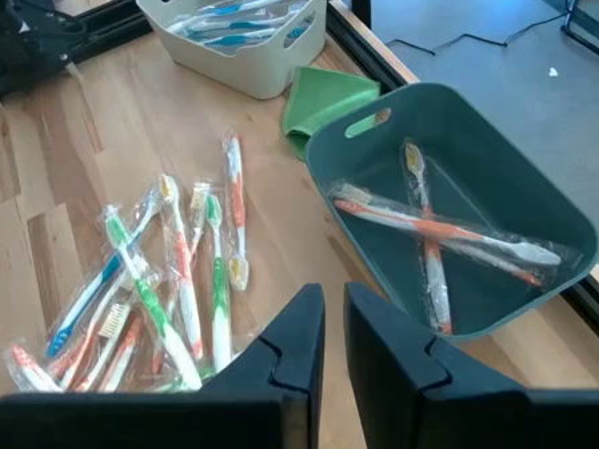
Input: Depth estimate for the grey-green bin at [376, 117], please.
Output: Roughly 398 mm from the viewpoint.
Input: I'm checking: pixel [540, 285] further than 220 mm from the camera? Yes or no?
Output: yes
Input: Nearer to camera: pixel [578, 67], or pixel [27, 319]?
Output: Pretty sure it's pixel [27, 319].
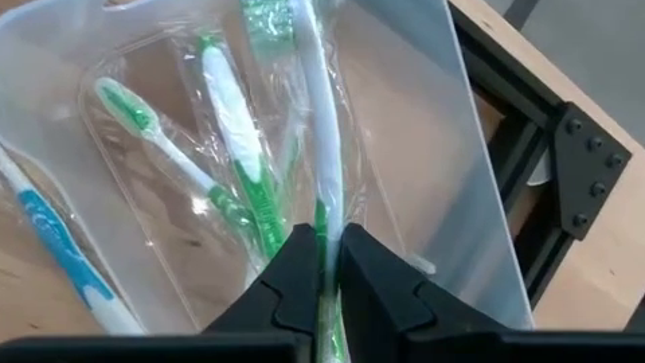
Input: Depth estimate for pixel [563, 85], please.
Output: Roughly 262 mm from the viewpoint.
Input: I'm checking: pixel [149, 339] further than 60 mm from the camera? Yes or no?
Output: no
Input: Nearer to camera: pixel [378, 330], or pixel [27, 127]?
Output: Pretty sure it's pixel [378, 330].
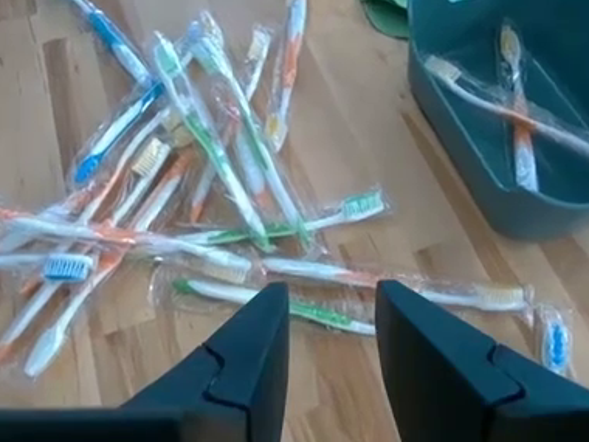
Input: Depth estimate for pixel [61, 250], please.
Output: Roughly 332 mm from the viewpoint.
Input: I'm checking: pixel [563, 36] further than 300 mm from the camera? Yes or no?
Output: yes
